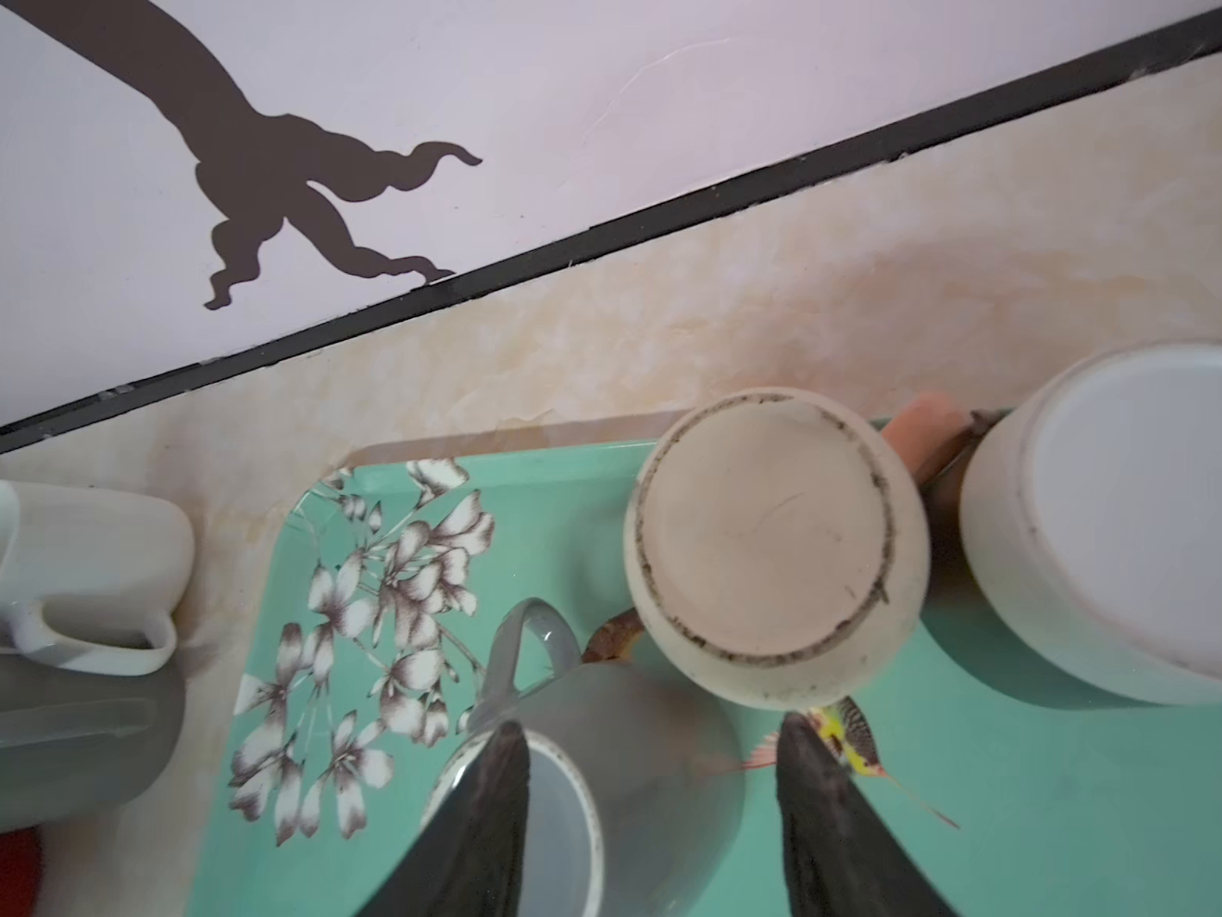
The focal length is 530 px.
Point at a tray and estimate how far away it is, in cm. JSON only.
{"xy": [1098, 811], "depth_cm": 17.3}
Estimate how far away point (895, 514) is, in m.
0.133
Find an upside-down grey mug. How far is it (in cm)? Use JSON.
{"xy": [675, 811], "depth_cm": 15.6}
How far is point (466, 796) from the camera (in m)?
0.074
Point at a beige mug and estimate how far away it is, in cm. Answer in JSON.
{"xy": [770, 546], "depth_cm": 13.8}
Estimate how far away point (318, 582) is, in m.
0.313
